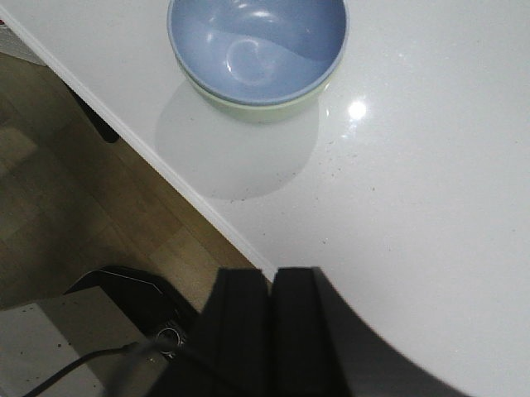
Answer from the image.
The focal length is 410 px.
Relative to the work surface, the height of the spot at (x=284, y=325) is 0.223m.
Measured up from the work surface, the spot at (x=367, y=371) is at 0.237m.
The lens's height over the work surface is 0.316m.
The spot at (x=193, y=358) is 0.234m above the work surface.
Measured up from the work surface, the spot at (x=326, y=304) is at 0.220m.
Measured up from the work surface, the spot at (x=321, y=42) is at 0.040m.
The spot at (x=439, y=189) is 0.000m above the work surface.
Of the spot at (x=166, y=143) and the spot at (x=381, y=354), the spot at (x=166, y=143) is lower.
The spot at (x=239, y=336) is 0.229m above the work surface.
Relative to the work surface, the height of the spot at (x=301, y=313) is 0.220m.
